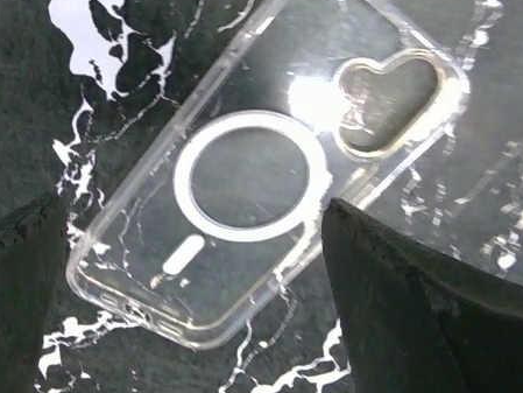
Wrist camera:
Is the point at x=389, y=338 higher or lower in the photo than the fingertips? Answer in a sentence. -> In the photo, the point at x=389, y=338 appears lower than the fingertips.
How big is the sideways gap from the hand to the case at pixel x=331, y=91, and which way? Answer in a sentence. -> To be in line with the case at pixel x=331, y=91, the fingertips should slide 4.7 centimetres to the right.
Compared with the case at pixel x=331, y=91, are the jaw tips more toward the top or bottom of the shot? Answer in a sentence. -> The jaw tips are nearer the bottom of the shot than the case at pixel x=331, y=91.
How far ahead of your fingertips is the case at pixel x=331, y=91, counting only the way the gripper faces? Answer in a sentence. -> The axial distance from the jaws to the case at pixel x=331, y=91 is 4.3 centimetres.
